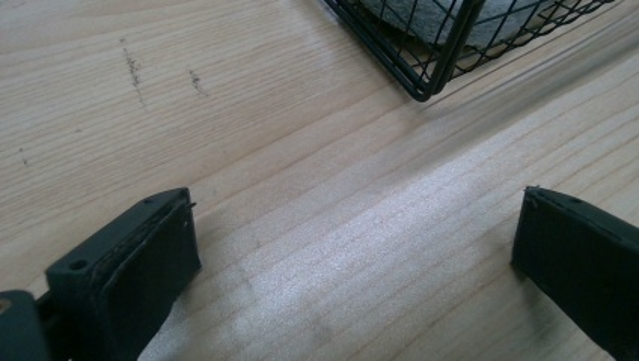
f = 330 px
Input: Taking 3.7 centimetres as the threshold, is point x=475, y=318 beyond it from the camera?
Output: yes
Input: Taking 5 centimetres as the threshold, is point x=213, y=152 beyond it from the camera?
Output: yes
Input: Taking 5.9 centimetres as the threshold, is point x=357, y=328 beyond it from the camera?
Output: yes
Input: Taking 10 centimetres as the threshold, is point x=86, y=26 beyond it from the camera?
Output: yes
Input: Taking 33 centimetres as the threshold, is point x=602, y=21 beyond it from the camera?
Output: no
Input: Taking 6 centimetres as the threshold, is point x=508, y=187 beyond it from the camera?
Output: yes
